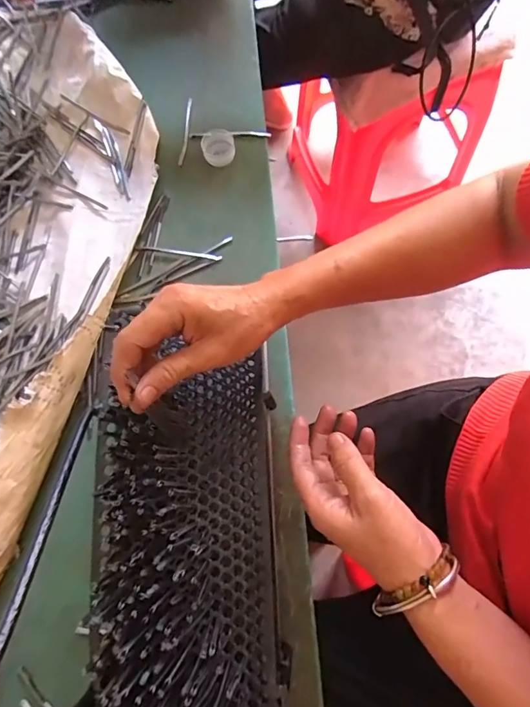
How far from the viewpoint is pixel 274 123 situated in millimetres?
1277

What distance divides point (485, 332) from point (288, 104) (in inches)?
32.78

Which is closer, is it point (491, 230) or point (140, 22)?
point (491, 230)

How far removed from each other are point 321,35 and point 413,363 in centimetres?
71.6

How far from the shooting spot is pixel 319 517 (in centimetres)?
30.5

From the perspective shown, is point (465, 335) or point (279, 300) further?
point (465, 335)

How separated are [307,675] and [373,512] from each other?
213 millimetres

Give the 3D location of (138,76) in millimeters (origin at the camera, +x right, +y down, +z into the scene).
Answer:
(-171, -376, 588)

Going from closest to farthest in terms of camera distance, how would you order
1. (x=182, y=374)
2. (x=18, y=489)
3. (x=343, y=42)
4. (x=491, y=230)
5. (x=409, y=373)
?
(x=182, y=374) < (x=491, y=230) < (x=18, y=489) < (x=343, y=42) < (x=409, y=373)

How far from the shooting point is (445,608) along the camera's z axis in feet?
0.866

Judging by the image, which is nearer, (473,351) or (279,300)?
(279,300)

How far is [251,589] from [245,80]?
24.47 inches

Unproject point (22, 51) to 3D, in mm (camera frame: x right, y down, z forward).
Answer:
(-339, -423, 609)

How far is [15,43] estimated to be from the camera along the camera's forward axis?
2.015 ft

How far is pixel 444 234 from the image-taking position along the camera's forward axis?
330 millimetres

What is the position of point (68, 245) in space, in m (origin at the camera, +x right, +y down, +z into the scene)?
(-0.233, -0.128, 0.518)

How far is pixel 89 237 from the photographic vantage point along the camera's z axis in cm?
52.2

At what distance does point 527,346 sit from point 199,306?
105.7 centimetres

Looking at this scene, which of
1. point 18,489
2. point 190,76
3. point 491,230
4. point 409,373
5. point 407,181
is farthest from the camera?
point 407,181

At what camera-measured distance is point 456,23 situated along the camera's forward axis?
2.202 feet

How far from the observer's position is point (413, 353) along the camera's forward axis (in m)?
1.079

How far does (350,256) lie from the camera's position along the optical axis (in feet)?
1.077

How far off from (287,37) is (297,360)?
2.046 feet
